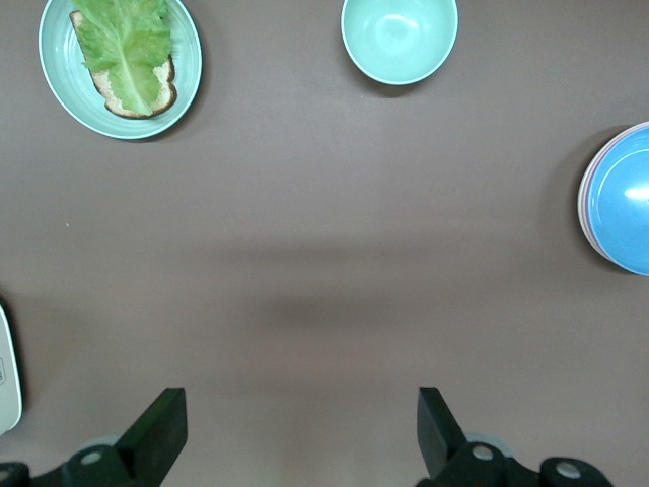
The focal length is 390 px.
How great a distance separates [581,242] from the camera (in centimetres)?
55.4

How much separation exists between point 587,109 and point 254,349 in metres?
0.571

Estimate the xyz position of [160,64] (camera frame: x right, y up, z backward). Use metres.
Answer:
(-0.214, 0.235, -0.500)

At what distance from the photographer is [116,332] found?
584mm

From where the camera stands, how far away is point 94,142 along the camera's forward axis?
529mm

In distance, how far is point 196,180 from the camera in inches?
21.19

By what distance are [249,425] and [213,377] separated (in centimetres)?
9.7

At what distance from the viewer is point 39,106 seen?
521 millimetres

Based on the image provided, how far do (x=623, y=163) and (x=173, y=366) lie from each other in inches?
27.40

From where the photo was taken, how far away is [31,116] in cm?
52.3

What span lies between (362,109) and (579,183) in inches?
12.46

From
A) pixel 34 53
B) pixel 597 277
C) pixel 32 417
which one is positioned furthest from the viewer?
pixel 32 417

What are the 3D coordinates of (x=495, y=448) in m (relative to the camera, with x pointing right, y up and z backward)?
(0.045, -0.054, -0.105)

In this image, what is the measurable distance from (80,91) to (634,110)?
0.732 m

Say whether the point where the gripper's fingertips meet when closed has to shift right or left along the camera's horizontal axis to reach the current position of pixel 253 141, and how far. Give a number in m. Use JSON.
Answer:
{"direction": "left", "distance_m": 0.090}

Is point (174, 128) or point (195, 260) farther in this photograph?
point (195, 260)

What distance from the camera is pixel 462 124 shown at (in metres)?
0.523

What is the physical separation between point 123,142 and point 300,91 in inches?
9.85

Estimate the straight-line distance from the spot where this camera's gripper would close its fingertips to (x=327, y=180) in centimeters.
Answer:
40.3

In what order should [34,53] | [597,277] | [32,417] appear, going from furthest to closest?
1. [32,417]
2. [597,277]
3. [34,53]

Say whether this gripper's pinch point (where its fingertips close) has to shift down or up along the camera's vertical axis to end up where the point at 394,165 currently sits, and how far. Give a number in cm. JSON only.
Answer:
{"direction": "up", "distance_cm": 17.3}

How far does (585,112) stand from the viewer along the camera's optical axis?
1.704ft

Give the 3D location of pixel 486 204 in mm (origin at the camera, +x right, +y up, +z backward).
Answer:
(220, 60, -544)

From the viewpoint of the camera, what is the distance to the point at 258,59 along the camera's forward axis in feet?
1.667

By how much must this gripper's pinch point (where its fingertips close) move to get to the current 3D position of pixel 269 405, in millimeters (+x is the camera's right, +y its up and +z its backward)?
(-80, -180, -440)
